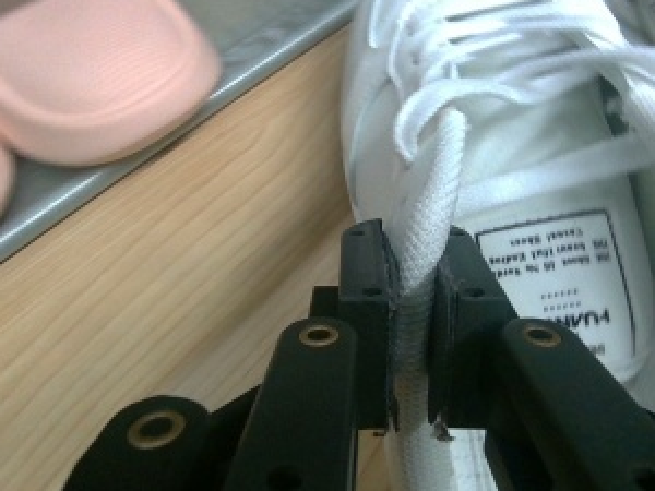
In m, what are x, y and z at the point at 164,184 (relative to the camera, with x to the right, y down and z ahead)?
(-0.068, -0.026, 0.205)

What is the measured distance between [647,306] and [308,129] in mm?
153

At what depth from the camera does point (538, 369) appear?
0.063 m

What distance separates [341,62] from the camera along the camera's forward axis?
239 mm

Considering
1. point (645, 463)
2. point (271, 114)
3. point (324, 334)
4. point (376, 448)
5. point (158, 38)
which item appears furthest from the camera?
point (271, 114)

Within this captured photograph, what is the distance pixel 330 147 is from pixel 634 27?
16.2 cm

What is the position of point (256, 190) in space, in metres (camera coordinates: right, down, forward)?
(-0.030, -0.023, 0.206)

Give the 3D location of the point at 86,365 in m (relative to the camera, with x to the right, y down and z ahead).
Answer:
(-0.085, 0.043, 0.173)

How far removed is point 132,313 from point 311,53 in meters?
0.150

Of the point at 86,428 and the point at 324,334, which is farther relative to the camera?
the point at 86,428

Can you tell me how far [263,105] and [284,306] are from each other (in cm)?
9.9

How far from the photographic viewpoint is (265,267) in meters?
0.191

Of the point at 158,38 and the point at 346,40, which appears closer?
the point at 158,38

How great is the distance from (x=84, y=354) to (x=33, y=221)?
5.6cm

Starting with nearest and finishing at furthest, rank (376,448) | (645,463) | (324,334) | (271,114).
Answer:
1. (645,463)
2. (324,334)
3. (376,448)
4. (271,114)

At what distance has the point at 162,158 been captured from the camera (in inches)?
8.28

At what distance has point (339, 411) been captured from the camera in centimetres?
5.8

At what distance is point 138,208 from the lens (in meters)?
0.200

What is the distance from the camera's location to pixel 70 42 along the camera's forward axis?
0.190 meters

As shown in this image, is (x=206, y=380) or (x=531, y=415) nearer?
(x=531, y=415)

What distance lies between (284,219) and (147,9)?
10.4cm

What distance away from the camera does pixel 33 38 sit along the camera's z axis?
19.1 cm

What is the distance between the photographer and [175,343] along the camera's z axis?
0.177 metres
